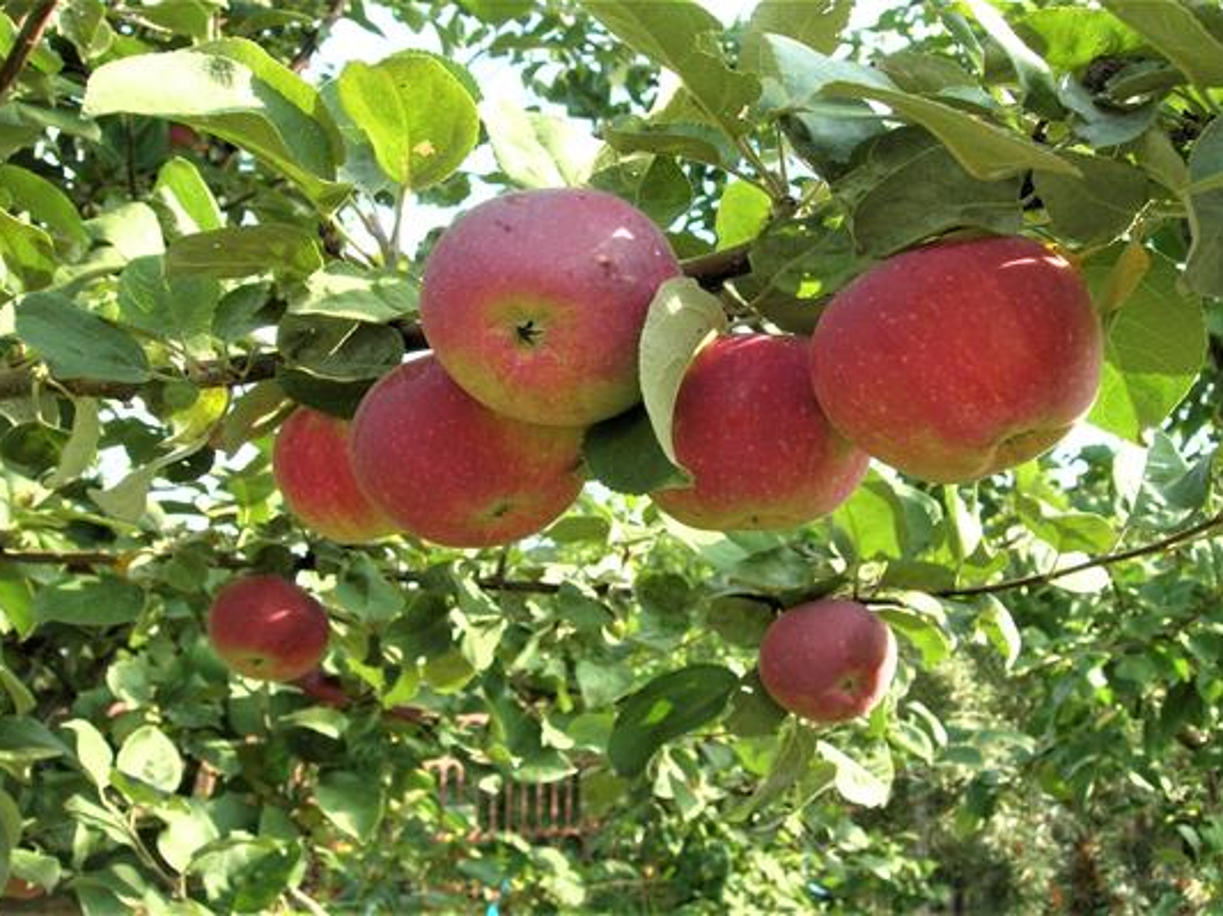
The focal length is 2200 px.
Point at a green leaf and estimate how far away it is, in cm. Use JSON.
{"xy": [230, 106], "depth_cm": 63.3}
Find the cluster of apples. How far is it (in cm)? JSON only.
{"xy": [737, 402], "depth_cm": 62.6}
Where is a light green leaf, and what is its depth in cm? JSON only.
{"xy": [960, 134], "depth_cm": 54.1}
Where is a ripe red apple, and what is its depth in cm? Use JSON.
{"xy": [960, 356], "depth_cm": 59.7}
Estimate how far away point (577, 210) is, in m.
0.62
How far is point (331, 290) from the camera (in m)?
0.65
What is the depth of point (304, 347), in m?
0.68
